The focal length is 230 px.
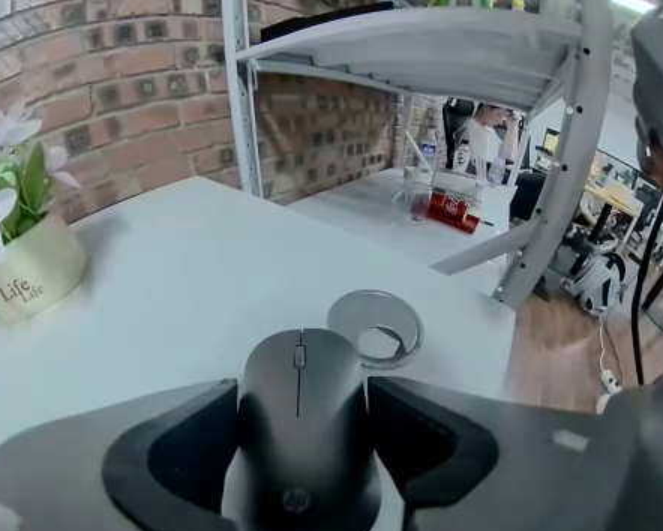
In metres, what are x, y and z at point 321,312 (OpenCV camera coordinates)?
(-0.006, 0.033, 0.157)

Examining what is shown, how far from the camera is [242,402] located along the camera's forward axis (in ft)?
0.284

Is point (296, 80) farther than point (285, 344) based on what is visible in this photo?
Yes

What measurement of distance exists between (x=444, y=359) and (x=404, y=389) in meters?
0.074

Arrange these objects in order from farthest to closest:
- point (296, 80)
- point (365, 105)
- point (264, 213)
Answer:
point (365, 105) → point (296, 80) → point (264, 213)

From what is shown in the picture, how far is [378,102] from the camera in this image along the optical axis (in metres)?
0.879

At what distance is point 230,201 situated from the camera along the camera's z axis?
0.311m

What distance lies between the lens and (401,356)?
13.2cm

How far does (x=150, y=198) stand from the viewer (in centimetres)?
33.6

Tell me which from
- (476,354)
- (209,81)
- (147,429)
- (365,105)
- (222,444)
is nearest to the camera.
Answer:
(147,429)

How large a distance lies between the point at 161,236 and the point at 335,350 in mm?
255

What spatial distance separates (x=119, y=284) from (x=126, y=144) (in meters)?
0.346

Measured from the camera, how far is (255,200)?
316 mm

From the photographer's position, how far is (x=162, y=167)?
377mm

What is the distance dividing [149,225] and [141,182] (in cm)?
20.7

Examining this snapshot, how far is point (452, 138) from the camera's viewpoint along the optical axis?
4.427 ft

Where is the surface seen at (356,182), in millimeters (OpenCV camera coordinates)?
(105, -341, 906)

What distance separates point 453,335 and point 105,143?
579 mm

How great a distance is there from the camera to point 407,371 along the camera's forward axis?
125 millimetres

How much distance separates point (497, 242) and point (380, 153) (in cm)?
94.8

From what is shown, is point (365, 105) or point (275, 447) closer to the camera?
point (275, 447)

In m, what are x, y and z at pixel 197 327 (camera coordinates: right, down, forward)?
(-0.092, 0.043, 0.136)

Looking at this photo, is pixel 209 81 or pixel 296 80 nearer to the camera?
pixel 209 81
